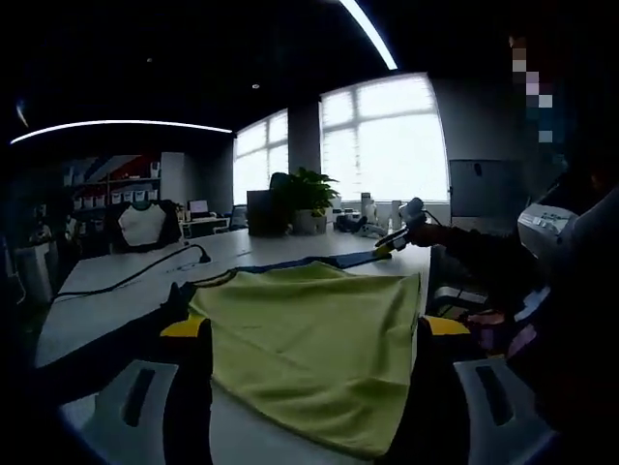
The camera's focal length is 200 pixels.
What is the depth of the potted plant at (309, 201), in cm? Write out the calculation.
Physical size ≈ 31.2 cm
Endpoints: (284, 214), (334, 190)
Size in the image = √((334 - 284)² + (214 - 190)²) = 55 px
Depth = focal length · physical size / size in the image = 200 · 31.2 / 55 = 113.5 cm
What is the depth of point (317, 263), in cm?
43.7
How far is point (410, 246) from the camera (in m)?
0.690
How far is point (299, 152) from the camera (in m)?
3.074
